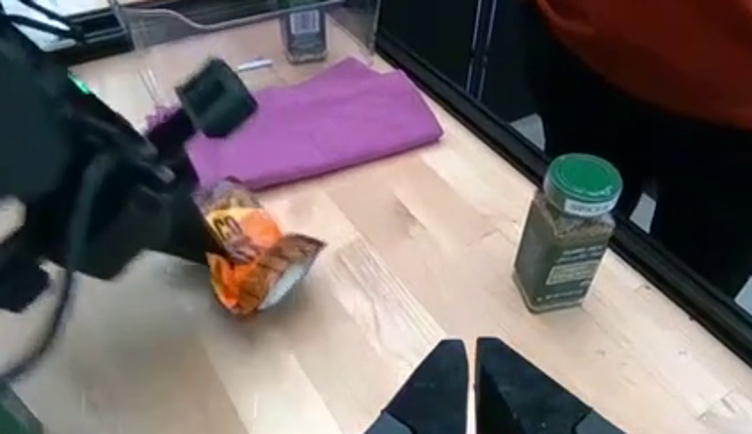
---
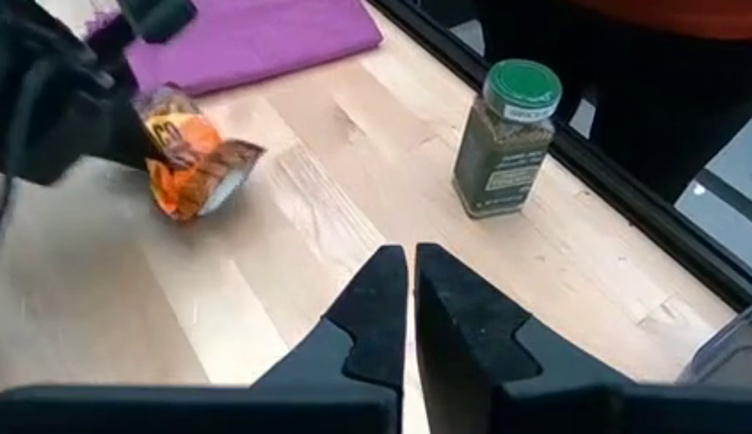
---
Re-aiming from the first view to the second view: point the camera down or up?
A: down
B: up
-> A
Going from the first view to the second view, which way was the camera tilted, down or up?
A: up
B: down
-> B
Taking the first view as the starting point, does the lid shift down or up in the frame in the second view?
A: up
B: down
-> A
